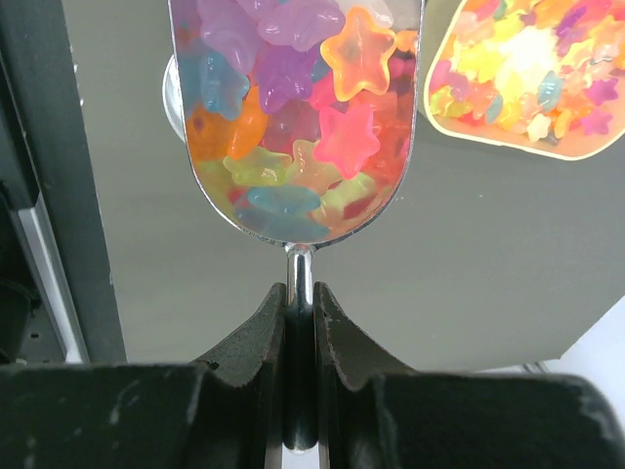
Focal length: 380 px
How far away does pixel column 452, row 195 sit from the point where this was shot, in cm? 35.3 cm
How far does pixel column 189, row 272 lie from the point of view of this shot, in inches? 13.1 in
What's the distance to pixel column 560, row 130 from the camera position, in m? 0.297 m
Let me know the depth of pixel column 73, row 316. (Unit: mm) 345 mm
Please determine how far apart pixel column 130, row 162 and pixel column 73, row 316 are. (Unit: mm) 177 mm
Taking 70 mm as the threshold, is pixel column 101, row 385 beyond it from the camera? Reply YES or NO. NO
